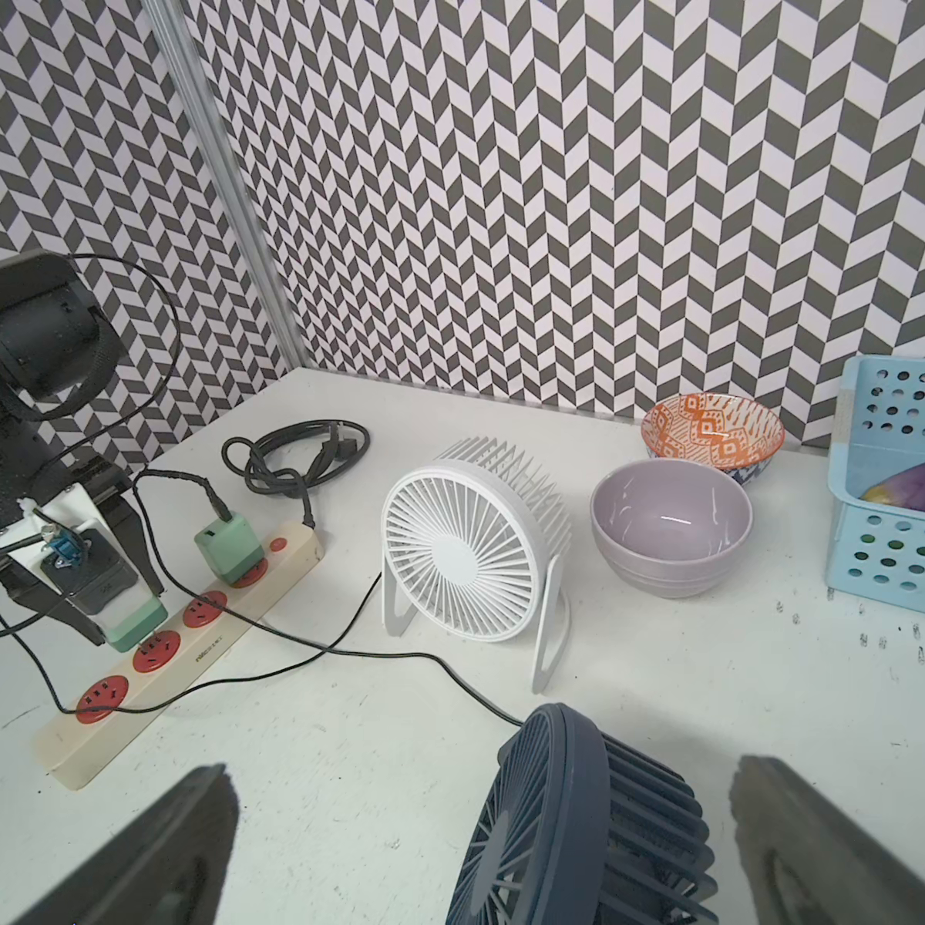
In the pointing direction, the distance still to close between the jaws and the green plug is thirty-one centimetres.
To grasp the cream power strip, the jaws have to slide left.
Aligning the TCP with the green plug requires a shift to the left.
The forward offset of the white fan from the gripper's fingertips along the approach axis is twenty-one centimetres.
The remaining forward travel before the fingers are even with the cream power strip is eighteen centimetres.
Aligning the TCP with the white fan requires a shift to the right.
